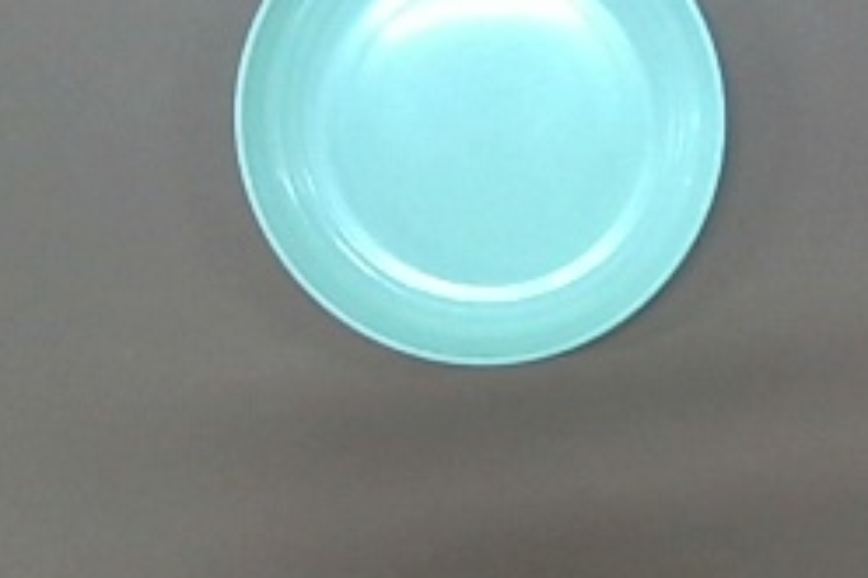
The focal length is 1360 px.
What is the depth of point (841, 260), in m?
0.58
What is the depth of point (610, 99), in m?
0.56
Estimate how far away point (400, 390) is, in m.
0.59
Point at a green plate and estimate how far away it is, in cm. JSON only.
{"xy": [484, 120], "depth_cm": 56.7}
